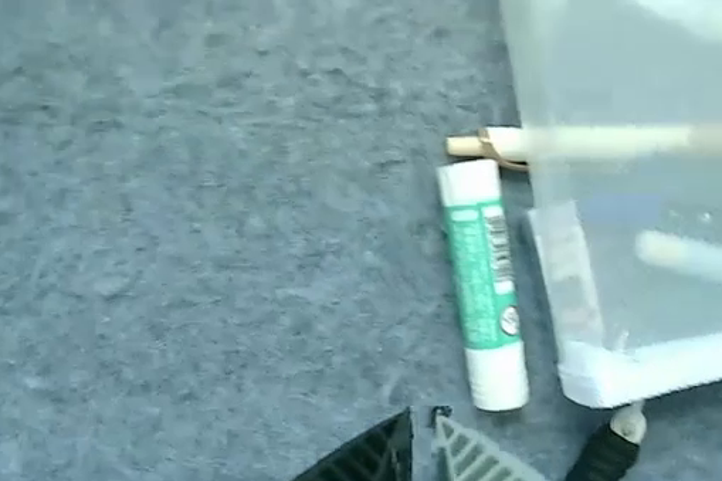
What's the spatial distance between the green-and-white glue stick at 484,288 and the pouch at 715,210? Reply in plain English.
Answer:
Around 3.4in.
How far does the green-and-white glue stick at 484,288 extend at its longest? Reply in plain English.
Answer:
I make the green-and-white glue stick at 484,288 about 3.3in.
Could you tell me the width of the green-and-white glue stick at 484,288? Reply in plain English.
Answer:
roughly 0.7in
